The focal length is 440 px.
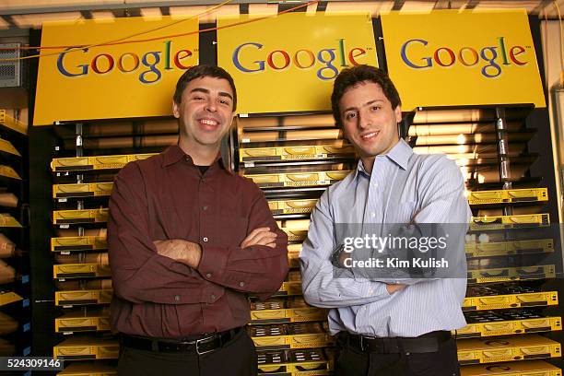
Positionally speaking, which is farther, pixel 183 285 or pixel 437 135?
pixel 437 135

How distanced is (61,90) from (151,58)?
582mm

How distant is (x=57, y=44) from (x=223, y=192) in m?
1.68

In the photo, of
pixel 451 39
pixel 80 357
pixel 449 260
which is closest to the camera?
pixel 449 260

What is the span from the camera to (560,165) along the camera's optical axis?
309 cm

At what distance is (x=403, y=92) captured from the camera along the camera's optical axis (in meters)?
2.69

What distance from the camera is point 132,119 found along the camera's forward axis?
98.7 inches

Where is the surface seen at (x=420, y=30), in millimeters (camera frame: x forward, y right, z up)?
(2824, 893, 1012)

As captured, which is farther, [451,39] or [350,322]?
[451,39]

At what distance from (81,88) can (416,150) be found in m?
2.06

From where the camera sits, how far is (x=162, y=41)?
9.12ft

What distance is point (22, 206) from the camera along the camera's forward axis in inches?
106

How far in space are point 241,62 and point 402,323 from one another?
71.8 inches

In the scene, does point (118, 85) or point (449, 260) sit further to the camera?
point (118, 85)

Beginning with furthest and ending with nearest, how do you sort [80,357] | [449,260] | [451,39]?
[451,39] → [80,357] → [449,260]

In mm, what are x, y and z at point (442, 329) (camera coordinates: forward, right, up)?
(1678, 615, -541)

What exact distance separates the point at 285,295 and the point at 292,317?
0.43ft

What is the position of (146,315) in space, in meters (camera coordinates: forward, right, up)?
(1.70, -0.53, -0.50)

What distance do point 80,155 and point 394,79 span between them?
6.32ft

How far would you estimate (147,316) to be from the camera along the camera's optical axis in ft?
5.57

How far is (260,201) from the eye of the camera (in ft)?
6.70

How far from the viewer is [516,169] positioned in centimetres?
265

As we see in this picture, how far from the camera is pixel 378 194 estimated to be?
186 centimetres
